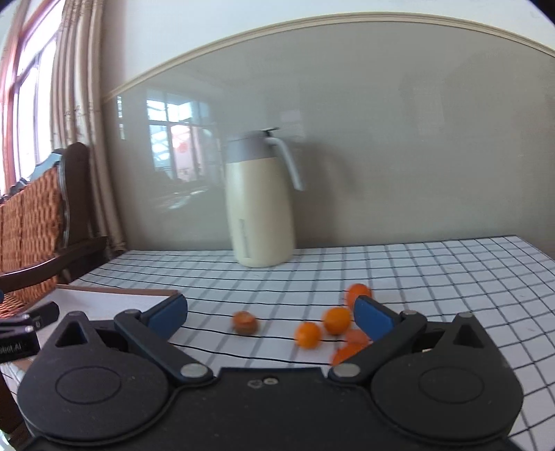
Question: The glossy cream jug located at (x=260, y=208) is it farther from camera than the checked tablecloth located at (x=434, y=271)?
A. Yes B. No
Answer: A. Yes

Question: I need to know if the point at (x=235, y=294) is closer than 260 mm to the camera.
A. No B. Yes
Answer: A. No

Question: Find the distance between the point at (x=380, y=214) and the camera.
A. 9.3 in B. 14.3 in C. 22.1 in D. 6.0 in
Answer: C. 22.1 in

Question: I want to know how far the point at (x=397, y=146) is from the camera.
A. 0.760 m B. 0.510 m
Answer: B. 0.510 m

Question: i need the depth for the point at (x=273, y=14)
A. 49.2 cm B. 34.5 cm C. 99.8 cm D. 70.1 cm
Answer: A. 49.2 cm

